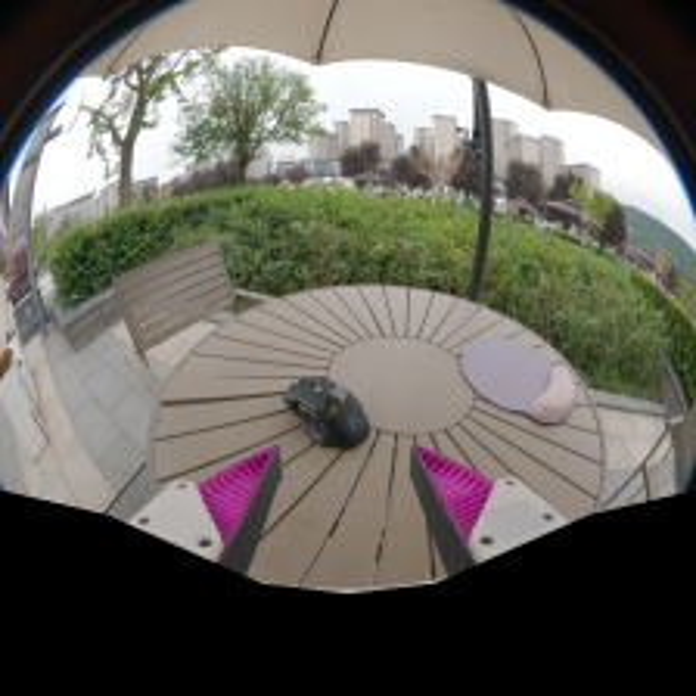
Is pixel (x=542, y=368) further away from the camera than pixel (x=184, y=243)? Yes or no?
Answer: No
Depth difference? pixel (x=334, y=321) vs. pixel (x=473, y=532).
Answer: 529 millimeters
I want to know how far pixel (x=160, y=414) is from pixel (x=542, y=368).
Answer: 703 millimeters
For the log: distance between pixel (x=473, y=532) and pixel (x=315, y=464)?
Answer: 259 millimeters
